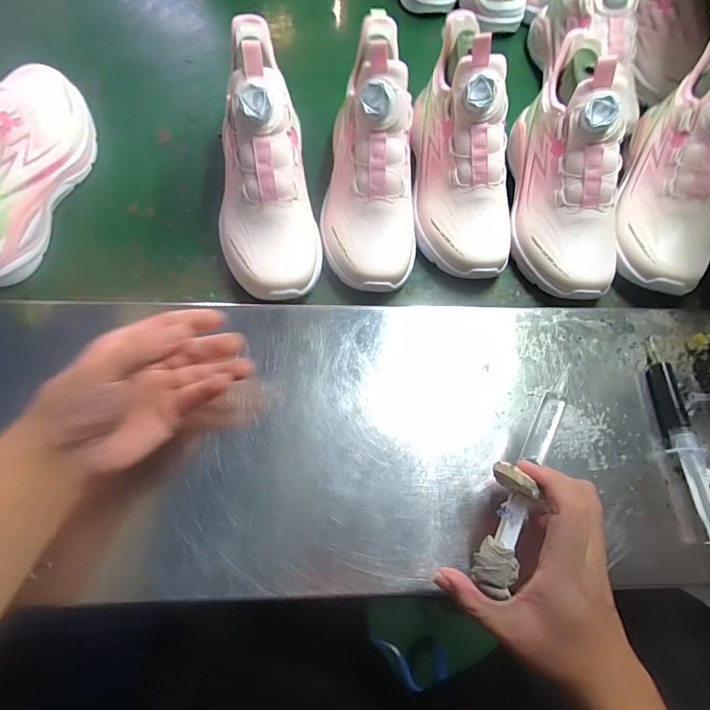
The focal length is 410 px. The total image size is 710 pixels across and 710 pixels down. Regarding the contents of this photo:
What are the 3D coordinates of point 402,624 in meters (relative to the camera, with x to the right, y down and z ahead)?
(0.100, 0.568, 0.868)

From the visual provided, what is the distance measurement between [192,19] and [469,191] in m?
0.472

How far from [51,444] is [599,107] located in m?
0.490

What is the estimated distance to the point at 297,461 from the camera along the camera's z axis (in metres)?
0.327

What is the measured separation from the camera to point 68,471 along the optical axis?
0.255 m

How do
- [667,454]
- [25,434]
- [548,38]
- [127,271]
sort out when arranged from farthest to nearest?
[548,38]
[127,271]
[667,454]
[25,434]

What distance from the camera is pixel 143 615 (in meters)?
0.315

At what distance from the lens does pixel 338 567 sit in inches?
11.86

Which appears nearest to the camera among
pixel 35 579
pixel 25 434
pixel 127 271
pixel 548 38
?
pixel 25 434

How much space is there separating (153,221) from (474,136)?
0.340m

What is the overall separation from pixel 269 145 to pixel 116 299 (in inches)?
8.24

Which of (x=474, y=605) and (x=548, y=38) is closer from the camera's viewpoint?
(x=474, y=605)

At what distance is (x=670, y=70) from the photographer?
1.637ft

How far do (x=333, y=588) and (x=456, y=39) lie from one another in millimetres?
512

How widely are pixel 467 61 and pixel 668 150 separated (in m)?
0.221

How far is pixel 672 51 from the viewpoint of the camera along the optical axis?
19.43 inches

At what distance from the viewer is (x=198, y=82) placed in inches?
20.41

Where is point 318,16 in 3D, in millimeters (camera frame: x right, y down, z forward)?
(-85, -794, 966)

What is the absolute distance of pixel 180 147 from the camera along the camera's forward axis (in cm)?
48.0

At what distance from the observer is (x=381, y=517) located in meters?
0.316

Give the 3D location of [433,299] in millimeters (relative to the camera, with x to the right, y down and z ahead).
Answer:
(82, -58, 429)

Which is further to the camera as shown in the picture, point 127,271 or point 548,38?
point 548,38

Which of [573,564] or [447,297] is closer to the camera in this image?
[573,564]
